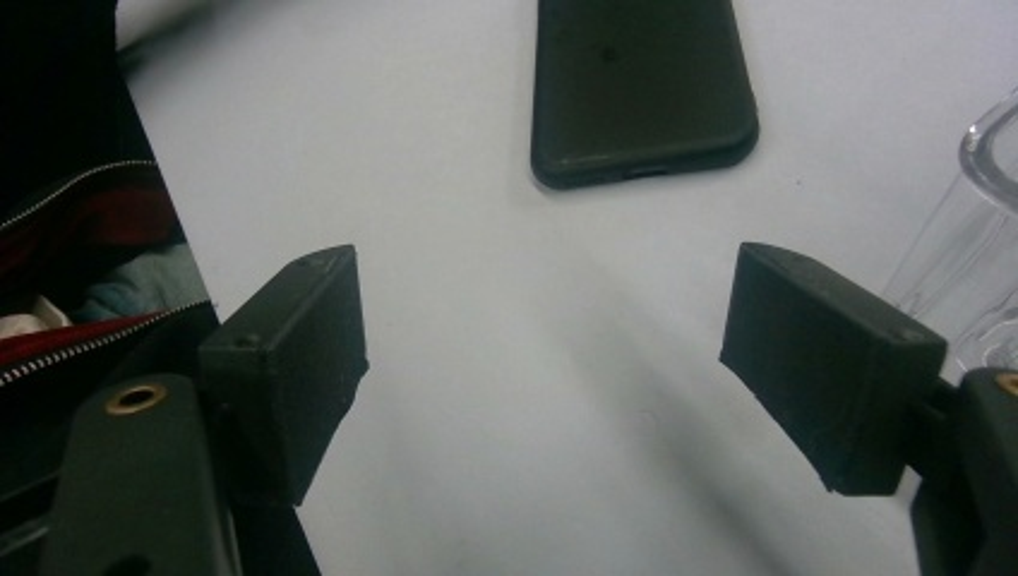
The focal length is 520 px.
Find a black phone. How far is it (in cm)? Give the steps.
Position in the image: (644, 104)
Opposite edges: (536, 94), (752, 94)
Span in the image = 752 − 536 = 216 px
Physical span ≈ 7.7 cm
Distance = focal length × physical span / span in the image = 520 × 7.7 / 216 = 18.5 cm
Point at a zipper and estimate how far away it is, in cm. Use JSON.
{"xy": [68, 354], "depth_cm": 22.0}
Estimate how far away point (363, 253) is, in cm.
20.7
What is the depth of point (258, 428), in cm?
6.9
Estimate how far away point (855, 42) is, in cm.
18.1
